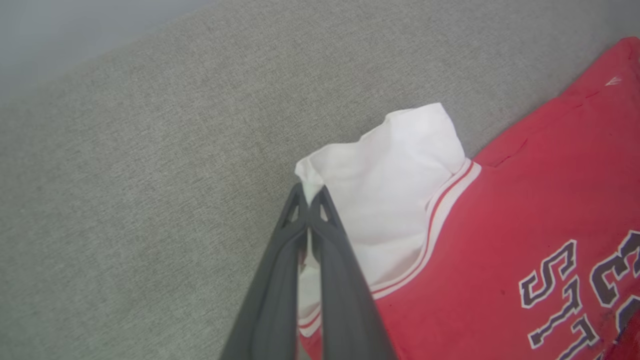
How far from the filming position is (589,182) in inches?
8.17

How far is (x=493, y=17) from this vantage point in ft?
0.79

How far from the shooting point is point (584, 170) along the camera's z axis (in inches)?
8.18

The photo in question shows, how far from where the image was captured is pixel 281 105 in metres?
0.19

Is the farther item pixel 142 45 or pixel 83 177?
pixel 142 45

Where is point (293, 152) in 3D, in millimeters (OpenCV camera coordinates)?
(-19, -14, 181)

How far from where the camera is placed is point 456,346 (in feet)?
0.54

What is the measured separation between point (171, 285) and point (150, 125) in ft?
0.38

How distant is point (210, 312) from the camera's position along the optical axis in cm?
15.2

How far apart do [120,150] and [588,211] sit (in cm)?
38.2

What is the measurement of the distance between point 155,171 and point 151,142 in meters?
0.02

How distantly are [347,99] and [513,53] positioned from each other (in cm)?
17.8

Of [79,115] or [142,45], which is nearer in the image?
[79,115]

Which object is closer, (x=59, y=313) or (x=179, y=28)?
(x=59, y=313)

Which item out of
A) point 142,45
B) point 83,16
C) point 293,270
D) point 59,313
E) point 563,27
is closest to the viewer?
point 293,270

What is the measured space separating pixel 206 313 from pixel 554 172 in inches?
11.42

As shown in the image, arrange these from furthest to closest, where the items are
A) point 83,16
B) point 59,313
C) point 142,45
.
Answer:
point 83,16 > point 142,45 > point 59,313

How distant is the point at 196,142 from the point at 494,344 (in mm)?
261

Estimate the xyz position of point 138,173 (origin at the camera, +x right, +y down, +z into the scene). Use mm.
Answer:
(-127, 1, 169)

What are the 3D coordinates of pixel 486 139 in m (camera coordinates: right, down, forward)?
(0.140, -0.027, 0.202)

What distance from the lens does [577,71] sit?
0.24 meters

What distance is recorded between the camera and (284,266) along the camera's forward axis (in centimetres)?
6.8

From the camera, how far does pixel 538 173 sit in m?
0.20
